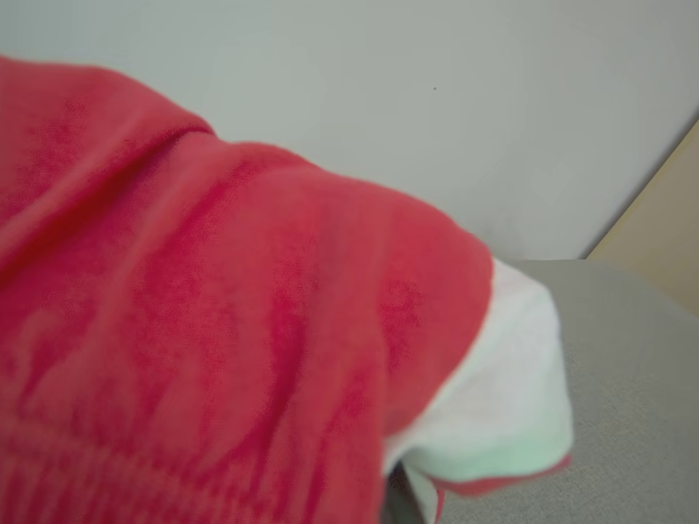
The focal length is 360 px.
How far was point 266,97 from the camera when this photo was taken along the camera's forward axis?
42.2 centimetres

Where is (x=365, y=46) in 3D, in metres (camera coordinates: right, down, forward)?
(0.018, -0.256, 0.442)

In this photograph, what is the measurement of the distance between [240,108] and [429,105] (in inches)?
10.35

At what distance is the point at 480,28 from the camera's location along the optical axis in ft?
1.60

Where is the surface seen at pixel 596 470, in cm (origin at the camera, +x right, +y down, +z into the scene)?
(18.7, 15.8, 26.5)

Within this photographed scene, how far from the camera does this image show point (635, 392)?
357 mm

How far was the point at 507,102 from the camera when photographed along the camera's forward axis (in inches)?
22.66

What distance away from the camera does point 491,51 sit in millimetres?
514

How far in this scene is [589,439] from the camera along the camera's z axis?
290 millimetres

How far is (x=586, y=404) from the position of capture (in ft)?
1.07

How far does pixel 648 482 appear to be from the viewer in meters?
0.27

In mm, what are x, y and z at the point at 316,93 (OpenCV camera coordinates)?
(-42, -205, 447)

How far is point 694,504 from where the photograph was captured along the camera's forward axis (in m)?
0.26
